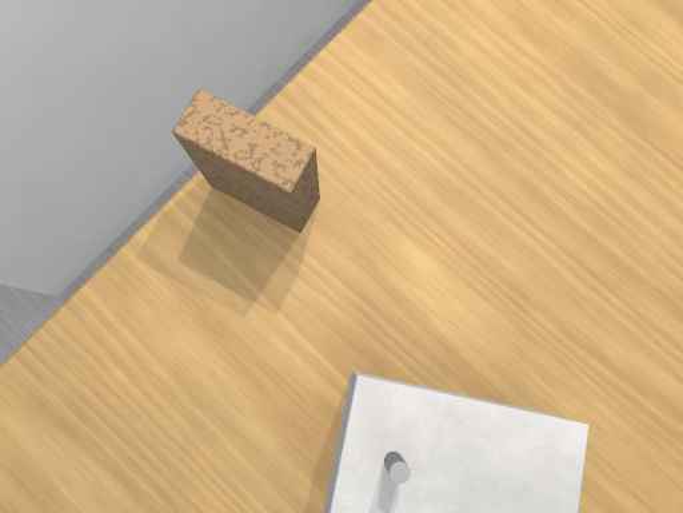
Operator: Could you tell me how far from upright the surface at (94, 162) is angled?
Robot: 0°
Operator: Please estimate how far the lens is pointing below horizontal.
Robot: 80°
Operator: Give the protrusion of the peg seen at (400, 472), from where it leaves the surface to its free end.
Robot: 24 mm
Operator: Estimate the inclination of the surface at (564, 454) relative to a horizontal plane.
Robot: 0°
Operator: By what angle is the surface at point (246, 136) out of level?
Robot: 0°
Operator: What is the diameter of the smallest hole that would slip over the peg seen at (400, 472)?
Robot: 8 mm
